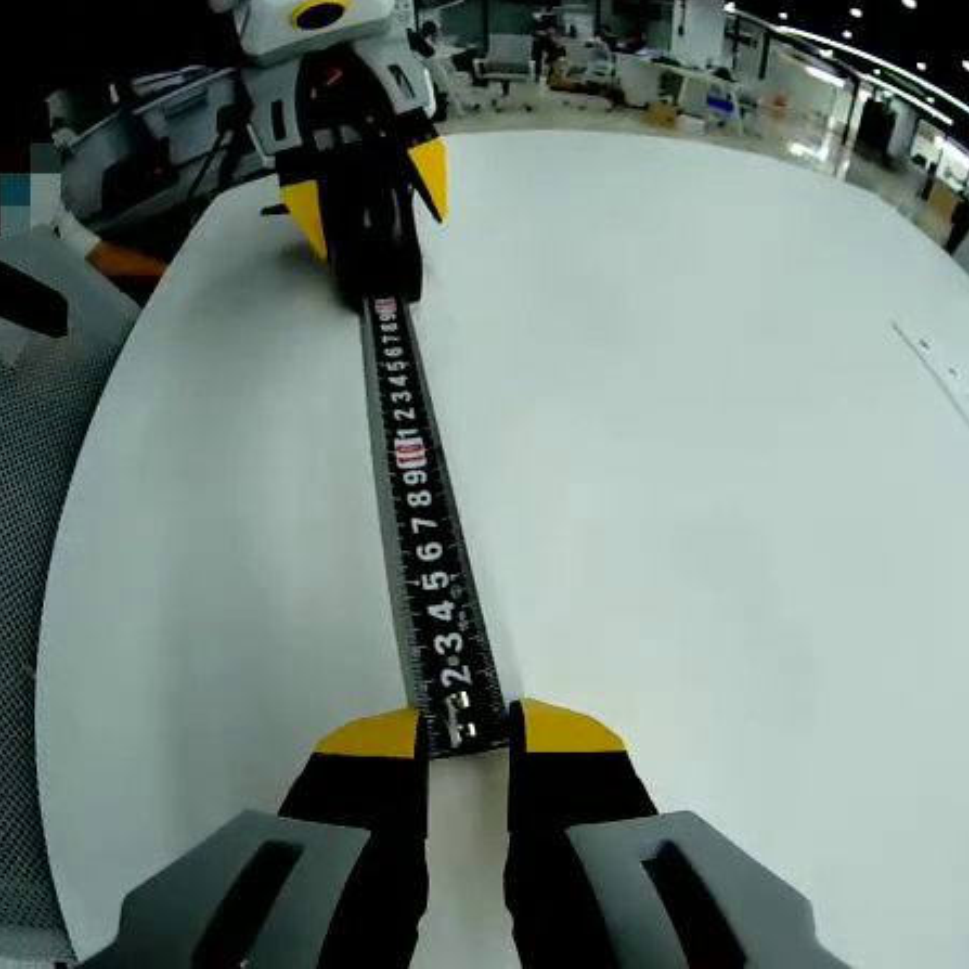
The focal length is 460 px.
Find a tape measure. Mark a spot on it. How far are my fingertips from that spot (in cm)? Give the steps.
Where the fingertips would meet: at (486, 692), depth: about 12.5 cm
Tape measure: at (445, 642), depth: about 12.7 cm
Ahead = object depth - fingertip depth = 12.7 - 12.5 = 0.2 cm
Right of the fingertips: about -1.2 cm
Down from the fingertips: about -1.5 cm
Distance = sqrt(ahead^2 + right^2 + down^2) = sqrt(0.2^2 + (-1.2)^2 + (-1.5)^2) = 1.9 cm
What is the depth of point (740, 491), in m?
0.163
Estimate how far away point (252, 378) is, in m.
0.211
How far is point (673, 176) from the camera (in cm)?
35.8
